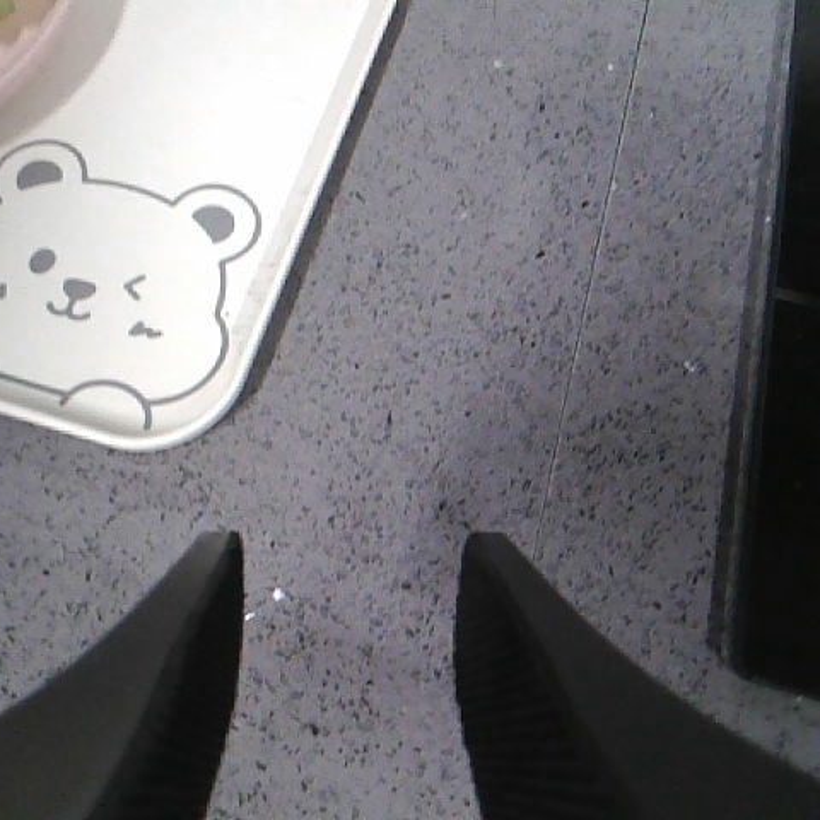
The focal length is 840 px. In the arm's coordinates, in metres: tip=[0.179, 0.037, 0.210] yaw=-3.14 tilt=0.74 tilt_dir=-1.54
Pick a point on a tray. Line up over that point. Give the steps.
Tray: at (72, 269)
Going straight down, the gripper lands at: (356, 651)
Gap right in the image: about -0.101 m
Gap up in the image: about 0.128 m
Image right, in the arm's axes = (cos(yaw), sin(yaw)) = (cos(-3.14), sin(-3.14)) = (-1.000, -0.002)
Image up, in the arm's axes = (-sin(yaw), cos(yaw)) = (0.002, -1.000)
Move = gap right * image right + gap up * image up = -0.101 * (-1.000, -0.002) + 0.128 * (0.002, -1.000) = (0.101, -0.128) m
Goal = tip + move = (0.179, 0.037) + (0.101, -0.128) = (0.280, -0.091) m
Distance to move = sqrt(0.101^2 + (-0.128)^2) = 0.163 m
Already lined up (within 0.02 m)? 0.163 >= 0.02, so no
